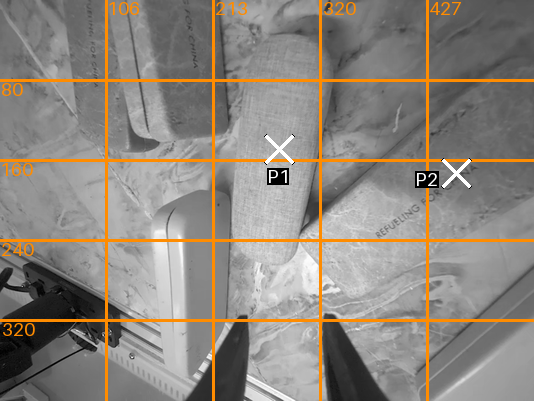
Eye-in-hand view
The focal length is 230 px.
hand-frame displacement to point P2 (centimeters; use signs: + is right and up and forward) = [9.7, 4.2, 6.0]
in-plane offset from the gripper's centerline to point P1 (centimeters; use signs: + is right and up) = [-0.6, 4.8]
